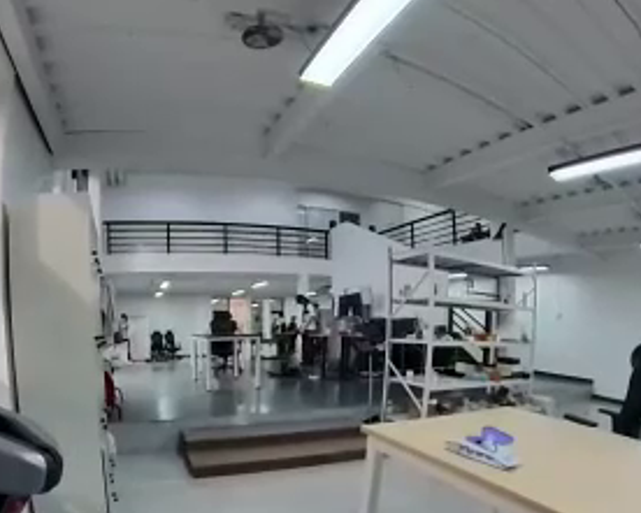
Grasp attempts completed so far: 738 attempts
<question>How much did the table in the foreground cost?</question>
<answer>The photo can't show what the table cost.</answer>
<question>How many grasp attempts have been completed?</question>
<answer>738 attempts</answer>
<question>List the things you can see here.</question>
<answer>I can see a light-topped table, a metal shelving unit, brown steps, desks, office chairs, black railings and ceiling lights.</answer>
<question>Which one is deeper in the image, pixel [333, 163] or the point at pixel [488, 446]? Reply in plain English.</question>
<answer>Between the point at pixel [488, 446] and pixel [333, 163], the more distant from the lens is pixel [333, 163].</answer>
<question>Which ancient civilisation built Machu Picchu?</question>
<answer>The Inca</answer>
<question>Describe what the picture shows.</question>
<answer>It shows a large white indoor workspace with a table and metal shelves near the front, steps up to a raised floor with desks, and a railed upper level behind.</answer>
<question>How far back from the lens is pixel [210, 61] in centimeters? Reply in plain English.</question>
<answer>The image puts pixel [210, 61] at a depth of 243 centimeters.</answer>
